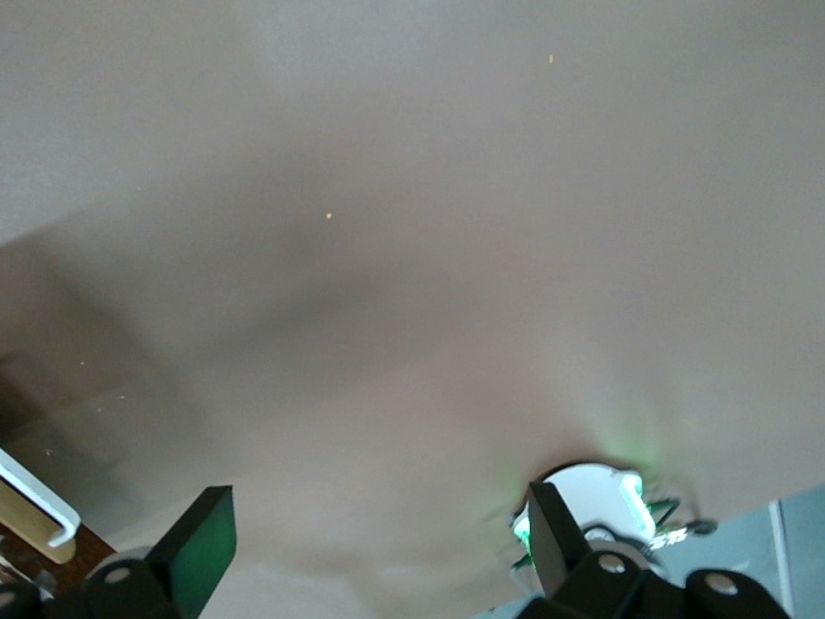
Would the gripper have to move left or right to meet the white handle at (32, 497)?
left
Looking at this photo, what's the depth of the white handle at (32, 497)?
41.8 cm
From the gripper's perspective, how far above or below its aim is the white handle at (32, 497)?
12.6 cm down
